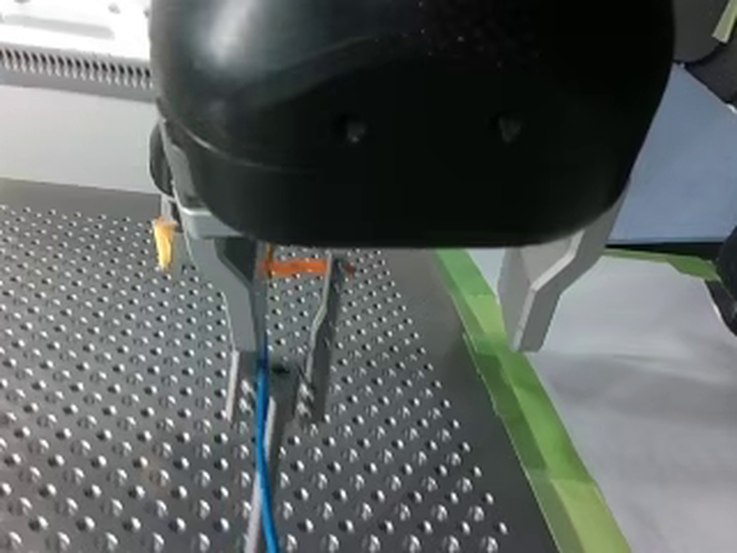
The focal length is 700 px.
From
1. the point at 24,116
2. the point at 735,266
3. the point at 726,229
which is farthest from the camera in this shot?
the point at 24,116

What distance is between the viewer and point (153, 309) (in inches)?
18.69

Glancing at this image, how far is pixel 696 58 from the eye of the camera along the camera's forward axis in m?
1.138

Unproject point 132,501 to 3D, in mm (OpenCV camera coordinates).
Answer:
(-111, 106, 323)

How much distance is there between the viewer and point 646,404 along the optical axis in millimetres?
499

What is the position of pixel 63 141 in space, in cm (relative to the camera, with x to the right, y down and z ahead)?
(-45.0, -19.9, 102.1)

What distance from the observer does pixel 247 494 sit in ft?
1.121

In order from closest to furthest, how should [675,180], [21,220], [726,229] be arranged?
[21,220]
[726,229]
[675,180]

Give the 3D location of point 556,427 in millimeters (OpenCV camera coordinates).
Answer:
(118, 95, 444)

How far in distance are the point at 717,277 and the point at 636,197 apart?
0.136 metres

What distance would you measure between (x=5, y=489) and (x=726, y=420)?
18.15 inches

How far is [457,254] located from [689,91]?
2.024 ft

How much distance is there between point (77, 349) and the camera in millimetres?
419

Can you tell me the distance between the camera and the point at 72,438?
35.1cm

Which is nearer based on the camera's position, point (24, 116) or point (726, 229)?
point (726, 229)

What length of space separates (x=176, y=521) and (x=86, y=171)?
33.03 inches

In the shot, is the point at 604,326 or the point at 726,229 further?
the point at 726,229

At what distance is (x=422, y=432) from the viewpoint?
1.351 ft

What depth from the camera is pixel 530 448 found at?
41.9 centimetres

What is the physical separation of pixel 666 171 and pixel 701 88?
0.279 m

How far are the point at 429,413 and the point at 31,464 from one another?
22.6 cm

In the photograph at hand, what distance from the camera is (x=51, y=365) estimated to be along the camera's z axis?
40.2cm
